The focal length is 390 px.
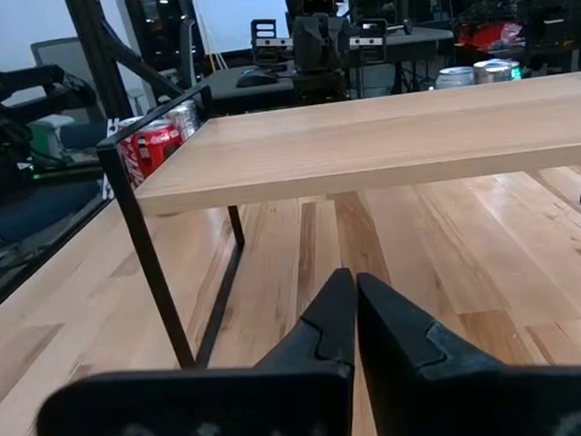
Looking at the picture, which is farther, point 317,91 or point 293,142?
point 317,91

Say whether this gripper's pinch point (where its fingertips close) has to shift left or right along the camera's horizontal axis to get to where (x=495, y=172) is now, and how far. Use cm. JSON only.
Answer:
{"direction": "right", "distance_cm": 9.4}

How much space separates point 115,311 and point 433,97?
0.362m

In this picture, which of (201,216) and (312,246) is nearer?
(312,246)

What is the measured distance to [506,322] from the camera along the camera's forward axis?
0.289m

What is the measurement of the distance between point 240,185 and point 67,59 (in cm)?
334.4

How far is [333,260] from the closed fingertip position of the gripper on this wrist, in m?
0.304

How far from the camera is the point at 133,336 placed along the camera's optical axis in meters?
0.358

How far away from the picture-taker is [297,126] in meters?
0.320

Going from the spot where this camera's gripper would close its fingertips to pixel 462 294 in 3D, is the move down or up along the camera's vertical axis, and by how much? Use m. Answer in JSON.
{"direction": "down", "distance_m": 0.048}

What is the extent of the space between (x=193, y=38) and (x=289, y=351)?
332.0 cm

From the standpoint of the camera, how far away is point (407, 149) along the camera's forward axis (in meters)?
0.233

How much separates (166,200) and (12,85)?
69.8 centimetres

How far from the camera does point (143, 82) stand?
74.8 centimetres

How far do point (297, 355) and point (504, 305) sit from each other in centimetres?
30.5

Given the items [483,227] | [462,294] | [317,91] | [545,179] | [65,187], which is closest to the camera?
[462,294]

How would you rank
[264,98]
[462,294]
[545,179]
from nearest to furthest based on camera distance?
1. [462,294]
2. [545,179]
3. [264,98]

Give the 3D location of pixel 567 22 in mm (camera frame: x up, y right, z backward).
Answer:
(1055, 1490, -1961)

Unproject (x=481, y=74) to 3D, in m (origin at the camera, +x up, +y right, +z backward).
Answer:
(0.210, 0.280, -0.548)

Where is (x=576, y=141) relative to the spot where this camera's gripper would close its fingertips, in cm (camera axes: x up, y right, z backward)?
(6.1, 13.8, -9.4)

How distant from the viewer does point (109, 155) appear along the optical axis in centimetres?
23.4

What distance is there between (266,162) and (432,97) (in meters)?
0.184

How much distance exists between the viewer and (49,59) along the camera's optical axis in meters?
2.918

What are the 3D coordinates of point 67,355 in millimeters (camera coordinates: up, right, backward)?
(-117, -189, -350)

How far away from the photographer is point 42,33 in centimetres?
308.8

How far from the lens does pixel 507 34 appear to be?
7.910ft

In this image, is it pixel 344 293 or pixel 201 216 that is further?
pixel 201 216
